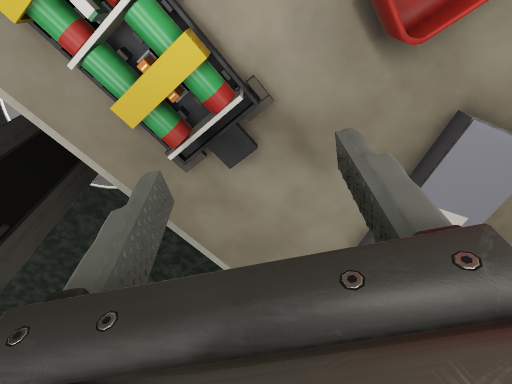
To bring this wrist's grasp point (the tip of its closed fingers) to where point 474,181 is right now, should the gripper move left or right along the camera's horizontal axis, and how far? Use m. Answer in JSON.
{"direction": "right", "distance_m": 0.154}

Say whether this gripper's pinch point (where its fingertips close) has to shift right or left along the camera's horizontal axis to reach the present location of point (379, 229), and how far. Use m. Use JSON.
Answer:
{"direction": "right", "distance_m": 0.043}

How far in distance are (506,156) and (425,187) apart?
0.171 feet

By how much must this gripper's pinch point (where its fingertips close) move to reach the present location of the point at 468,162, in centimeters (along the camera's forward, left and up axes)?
(5.1, -14.4, 0.8)

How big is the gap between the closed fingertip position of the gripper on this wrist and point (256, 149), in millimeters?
64

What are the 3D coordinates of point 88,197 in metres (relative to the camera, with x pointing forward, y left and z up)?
(1.270, 0.694, -0.023)

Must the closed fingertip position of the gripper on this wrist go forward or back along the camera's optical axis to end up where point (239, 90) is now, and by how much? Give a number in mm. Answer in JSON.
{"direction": "forward", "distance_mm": 29}

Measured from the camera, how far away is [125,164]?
0.218m

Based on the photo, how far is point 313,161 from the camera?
0.220m

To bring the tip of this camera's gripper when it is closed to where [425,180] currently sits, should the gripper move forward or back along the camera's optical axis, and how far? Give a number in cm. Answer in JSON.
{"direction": "forward", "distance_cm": 5.9}

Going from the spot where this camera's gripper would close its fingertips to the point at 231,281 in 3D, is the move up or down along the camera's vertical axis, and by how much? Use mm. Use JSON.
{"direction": "down", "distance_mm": 31}

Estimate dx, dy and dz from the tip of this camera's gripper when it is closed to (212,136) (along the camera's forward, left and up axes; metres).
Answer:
(0.050, 0.025, 0.025)

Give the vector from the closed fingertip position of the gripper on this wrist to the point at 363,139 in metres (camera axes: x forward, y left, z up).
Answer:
(-0.023, -0.048, 0.010)

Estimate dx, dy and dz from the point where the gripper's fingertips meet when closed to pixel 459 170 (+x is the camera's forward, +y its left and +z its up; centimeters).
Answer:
(5.4, -14.0, 0.3)

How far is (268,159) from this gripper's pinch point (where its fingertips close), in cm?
6.8

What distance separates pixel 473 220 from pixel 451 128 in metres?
0.078

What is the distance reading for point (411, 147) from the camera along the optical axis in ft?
0.707

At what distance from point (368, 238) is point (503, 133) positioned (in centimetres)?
11.6

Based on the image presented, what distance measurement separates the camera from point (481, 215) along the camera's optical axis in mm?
228

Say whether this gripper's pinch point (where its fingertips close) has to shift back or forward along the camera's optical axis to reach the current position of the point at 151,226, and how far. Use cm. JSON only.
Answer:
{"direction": "back", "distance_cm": 2.4}
